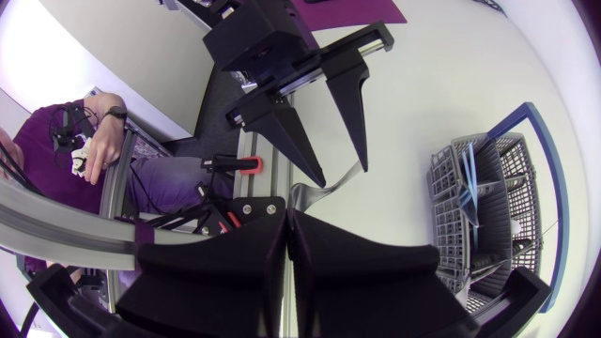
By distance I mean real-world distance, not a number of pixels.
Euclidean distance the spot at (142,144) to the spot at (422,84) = 1596 millimetres
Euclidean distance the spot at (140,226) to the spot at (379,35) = 208 millimetres
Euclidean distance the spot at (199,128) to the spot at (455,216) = 1562 millimetres
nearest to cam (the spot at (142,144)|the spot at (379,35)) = the spot at (379,35)
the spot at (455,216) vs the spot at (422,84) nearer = the spot at (455,216)
